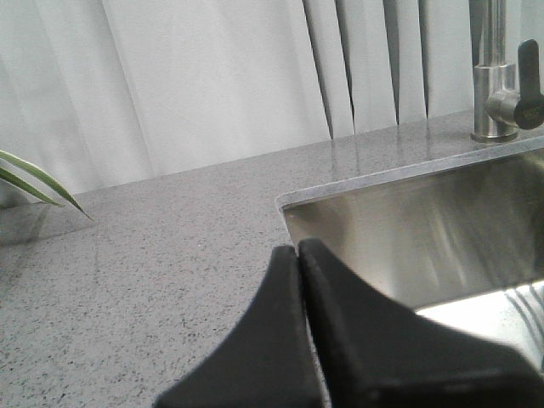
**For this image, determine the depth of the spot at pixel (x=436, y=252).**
55.1 cm.

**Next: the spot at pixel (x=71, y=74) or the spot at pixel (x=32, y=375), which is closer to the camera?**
The spot at pixel (x=32, y=375).

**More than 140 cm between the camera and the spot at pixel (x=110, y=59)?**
No.

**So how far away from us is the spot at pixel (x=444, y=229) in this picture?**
54.0 cm.

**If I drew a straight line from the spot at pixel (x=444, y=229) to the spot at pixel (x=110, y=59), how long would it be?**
51.4 cm.

